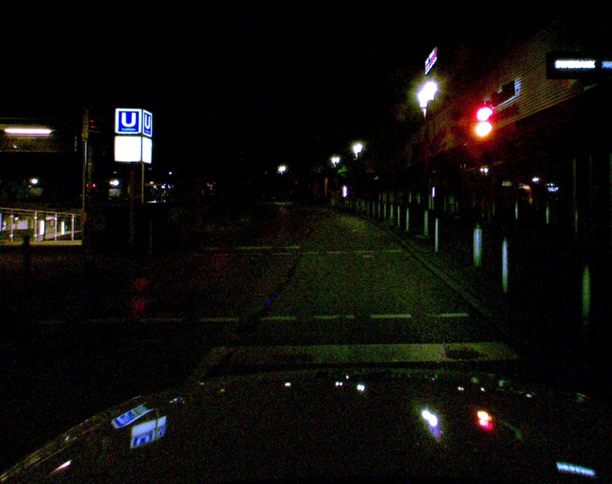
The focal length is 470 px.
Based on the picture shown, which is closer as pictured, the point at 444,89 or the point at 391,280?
the point at 391,280

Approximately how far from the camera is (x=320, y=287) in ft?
25.4

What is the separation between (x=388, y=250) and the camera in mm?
11992

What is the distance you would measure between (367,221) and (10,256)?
15221mm

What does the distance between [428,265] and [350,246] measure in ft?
13.2

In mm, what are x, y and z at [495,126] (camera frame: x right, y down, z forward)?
(5608, -3301, 13069)

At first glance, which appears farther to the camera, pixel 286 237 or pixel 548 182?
pixel 286 237

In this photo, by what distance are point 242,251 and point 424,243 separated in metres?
4.91

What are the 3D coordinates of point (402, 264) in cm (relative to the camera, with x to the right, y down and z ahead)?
(202, 45, 956)

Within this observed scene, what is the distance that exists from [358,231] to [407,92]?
1764 centimetres

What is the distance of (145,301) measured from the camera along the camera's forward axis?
709cm

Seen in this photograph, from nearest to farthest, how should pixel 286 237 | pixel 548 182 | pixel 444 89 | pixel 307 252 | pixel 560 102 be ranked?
pixel 560 102, pixel 307 252, pixel 548 182, pixel 286 237, pixel 444 89

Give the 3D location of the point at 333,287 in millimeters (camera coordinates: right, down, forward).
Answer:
(497, 707, 7695)

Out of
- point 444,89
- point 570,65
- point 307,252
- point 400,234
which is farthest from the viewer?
point 444,89

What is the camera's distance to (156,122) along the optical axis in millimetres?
16936

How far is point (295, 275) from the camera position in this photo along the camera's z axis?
8882mm

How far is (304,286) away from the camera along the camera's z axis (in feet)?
25.6

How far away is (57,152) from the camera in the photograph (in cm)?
1335

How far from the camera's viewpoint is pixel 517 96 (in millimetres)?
11513

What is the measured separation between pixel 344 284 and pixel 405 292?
3.84ft

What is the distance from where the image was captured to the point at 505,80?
12.4 m

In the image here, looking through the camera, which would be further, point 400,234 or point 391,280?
point 400,234

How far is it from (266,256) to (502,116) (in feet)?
24.8
